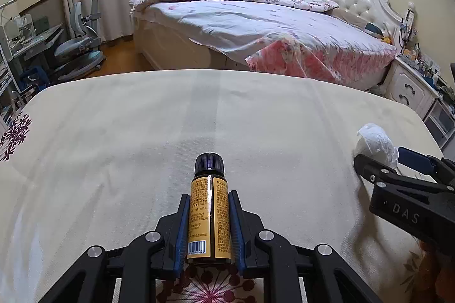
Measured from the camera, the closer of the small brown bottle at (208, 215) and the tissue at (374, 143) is the small brown bottle.
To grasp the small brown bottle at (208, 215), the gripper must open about 2.1cm.
